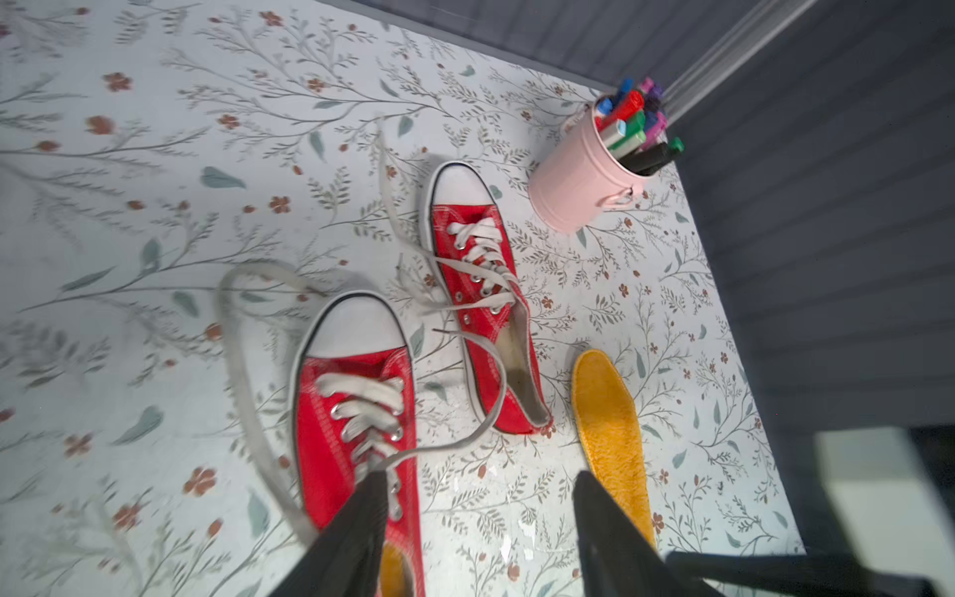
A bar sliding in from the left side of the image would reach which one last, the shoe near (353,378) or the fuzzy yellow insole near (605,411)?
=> the fuzzy yellow insole
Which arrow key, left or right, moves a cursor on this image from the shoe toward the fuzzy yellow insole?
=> right
